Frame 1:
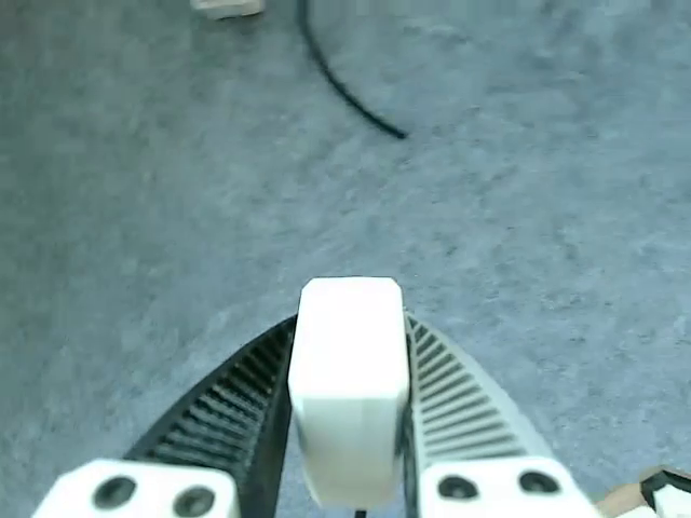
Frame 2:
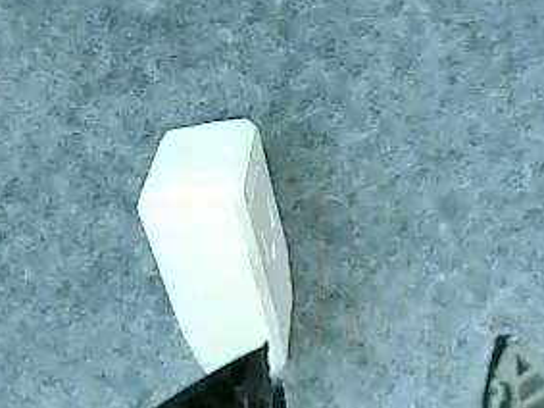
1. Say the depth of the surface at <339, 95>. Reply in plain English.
I'd estimate 18.4 cm.
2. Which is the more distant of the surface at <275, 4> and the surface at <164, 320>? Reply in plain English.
It's the surface at <164, 320>.
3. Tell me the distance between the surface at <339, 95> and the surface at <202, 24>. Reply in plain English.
3.2 cm
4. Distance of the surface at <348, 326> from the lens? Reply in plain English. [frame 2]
It's about 20.5 cm away.
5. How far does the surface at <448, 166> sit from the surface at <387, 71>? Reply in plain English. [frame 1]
About 5.4 cm apart.
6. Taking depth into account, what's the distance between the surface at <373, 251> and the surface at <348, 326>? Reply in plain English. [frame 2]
Just about 2.1 cm.
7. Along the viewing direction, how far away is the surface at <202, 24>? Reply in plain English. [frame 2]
It's roughly 18.1 cm from the lens.
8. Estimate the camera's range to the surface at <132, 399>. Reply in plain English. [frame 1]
30.0 cm or so.
